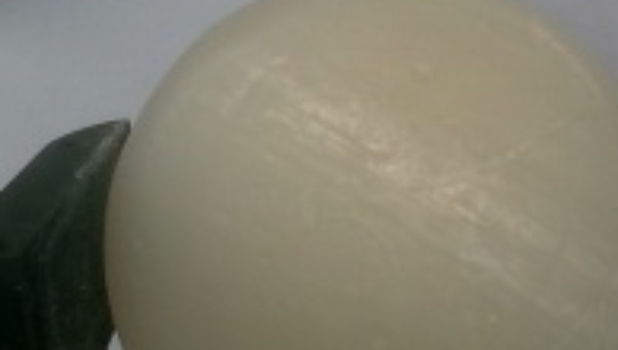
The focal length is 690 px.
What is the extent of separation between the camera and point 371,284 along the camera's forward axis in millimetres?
74

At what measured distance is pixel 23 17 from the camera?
6.97 inches

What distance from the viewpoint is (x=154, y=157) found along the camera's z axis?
0.082 metres

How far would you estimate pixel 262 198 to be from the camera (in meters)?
0.076

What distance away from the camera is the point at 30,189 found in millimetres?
78

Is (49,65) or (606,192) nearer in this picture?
(606,192)

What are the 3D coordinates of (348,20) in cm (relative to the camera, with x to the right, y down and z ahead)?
(0.5, -1.8, 8.0)

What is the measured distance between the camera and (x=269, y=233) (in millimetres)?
76

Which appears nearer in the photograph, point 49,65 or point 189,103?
point 189,103

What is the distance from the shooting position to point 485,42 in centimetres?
7.9

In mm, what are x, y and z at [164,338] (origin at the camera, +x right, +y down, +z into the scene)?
(-17, 19, 81)

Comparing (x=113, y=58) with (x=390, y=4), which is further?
(x=113, y=58)

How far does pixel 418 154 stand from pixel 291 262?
0.018 m

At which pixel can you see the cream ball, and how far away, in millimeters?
(383, 240), 74 millimeters

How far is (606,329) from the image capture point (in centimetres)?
7.5

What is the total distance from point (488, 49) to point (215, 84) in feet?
0.105

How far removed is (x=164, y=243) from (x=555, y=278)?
4.3cm

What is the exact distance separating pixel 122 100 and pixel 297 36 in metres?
0.098
